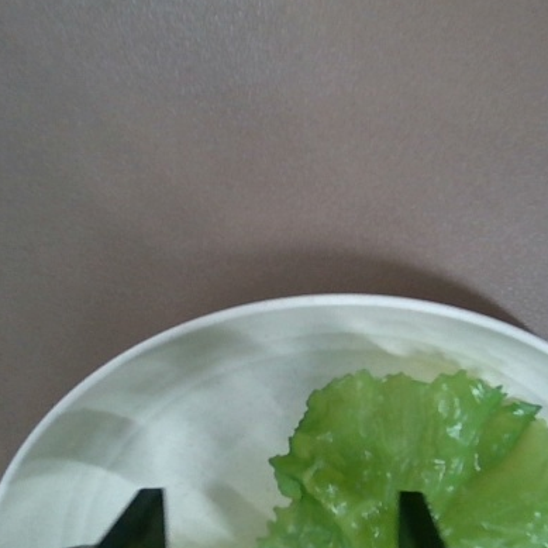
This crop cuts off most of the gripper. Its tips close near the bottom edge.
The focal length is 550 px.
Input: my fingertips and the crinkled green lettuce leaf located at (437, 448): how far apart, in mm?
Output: 55 mm
